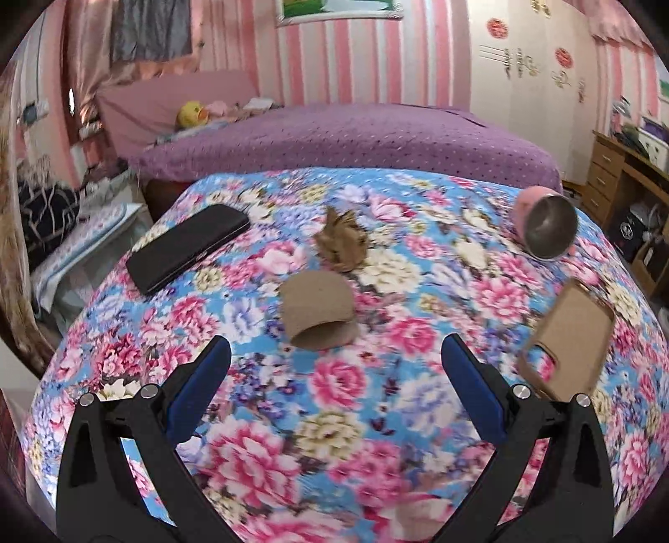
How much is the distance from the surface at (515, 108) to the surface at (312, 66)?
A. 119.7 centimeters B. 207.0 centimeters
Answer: B
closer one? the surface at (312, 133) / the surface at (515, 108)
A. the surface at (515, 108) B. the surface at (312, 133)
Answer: B
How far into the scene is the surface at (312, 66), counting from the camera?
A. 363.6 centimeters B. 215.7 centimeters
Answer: B
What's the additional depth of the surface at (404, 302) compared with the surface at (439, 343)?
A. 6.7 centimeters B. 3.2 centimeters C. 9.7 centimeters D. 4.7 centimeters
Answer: B
